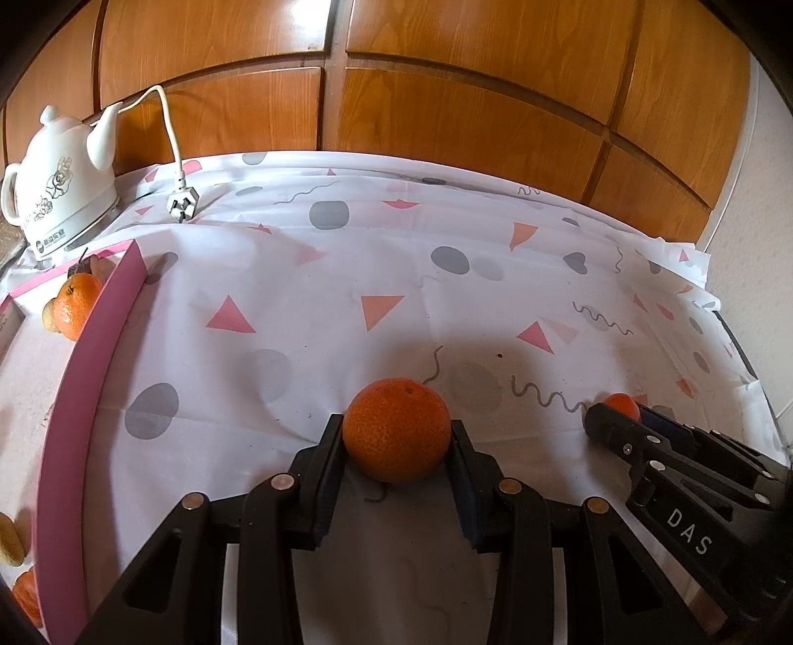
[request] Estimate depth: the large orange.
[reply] 9.2 centimetres
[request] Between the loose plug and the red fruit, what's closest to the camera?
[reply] the red fruit
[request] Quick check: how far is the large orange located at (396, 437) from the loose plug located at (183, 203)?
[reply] 28.5 centimetres
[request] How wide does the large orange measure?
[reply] 3.7 centimetres
